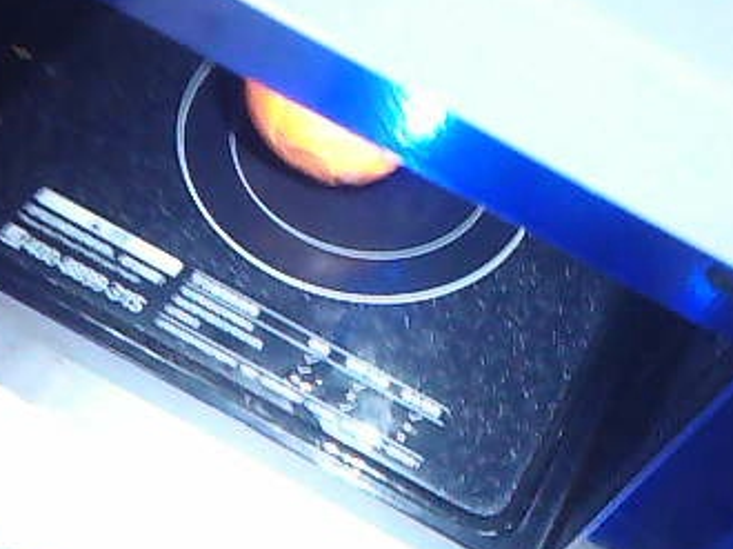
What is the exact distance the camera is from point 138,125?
447mm

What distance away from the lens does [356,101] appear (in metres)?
0.206

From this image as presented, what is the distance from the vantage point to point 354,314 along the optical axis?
41.6 cm

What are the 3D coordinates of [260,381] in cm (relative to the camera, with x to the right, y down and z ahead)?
(-4.0, 4.1, 39.9)

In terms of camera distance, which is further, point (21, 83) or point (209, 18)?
point (21, 83)

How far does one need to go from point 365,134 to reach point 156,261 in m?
0.221

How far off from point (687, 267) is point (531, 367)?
22.4 centimetres

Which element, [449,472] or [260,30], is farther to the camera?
[449,472]

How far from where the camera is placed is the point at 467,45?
201mm

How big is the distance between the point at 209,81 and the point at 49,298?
0.395 feet

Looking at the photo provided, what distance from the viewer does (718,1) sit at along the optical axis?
0.717ft

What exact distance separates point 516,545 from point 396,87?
23.3cm

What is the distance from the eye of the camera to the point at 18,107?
0.441 metres

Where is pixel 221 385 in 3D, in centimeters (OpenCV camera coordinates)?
(-5.4, 4.2, 39.7)

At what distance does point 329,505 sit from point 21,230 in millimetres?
161

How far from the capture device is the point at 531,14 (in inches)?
8.17

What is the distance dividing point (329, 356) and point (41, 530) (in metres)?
0.121

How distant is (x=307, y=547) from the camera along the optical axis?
396 mm

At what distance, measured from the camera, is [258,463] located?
395 mm

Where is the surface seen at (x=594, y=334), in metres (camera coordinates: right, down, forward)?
(0.097, 0.026, 0.423)

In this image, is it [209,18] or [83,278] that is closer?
[209,18]
